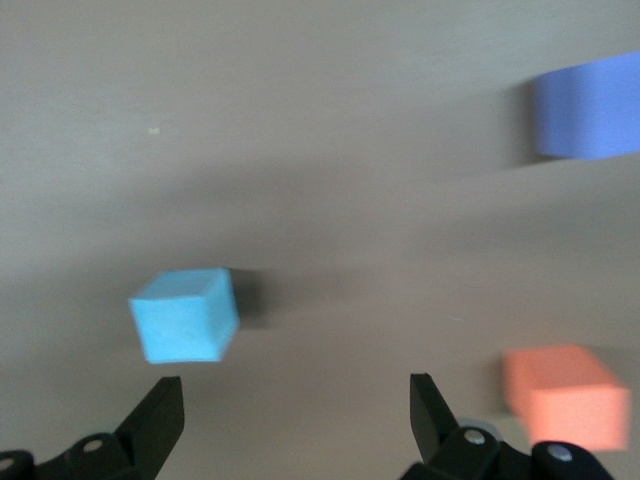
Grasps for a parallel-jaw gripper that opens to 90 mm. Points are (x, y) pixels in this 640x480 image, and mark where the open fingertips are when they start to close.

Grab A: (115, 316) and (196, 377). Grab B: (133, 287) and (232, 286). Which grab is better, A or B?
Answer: B

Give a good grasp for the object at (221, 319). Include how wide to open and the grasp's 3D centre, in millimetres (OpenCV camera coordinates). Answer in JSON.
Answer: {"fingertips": [[144, 281], [226, 347]], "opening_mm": 90, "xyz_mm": [-118, 63, 334]}

